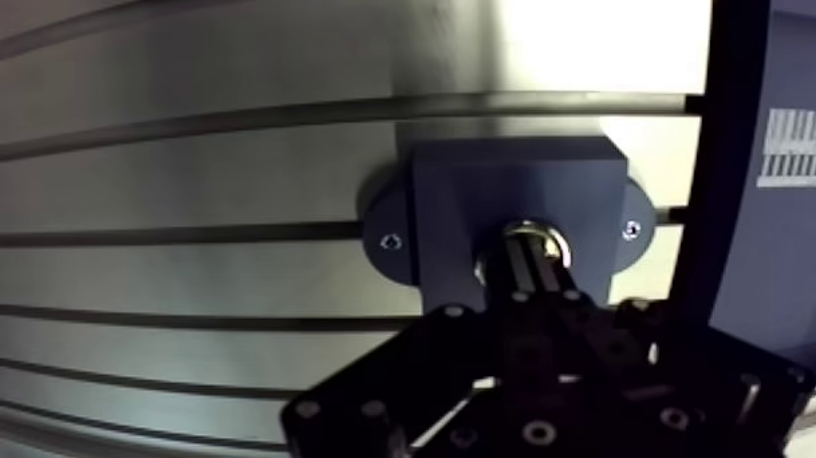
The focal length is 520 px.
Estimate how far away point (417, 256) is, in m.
0.194
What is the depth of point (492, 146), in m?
0.180
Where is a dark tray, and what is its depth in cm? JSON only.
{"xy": [804, 263], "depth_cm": 21.1}
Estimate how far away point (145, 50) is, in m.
0.172
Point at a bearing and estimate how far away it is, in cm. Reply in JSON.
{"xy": [552, 239], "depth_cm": 17.6}
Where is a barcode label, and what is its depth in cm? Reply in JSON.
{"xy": [801, 149], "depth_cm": 18.3}
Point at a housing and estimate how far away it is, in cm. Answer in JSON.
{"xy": [516, 182], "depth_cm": 17.2}
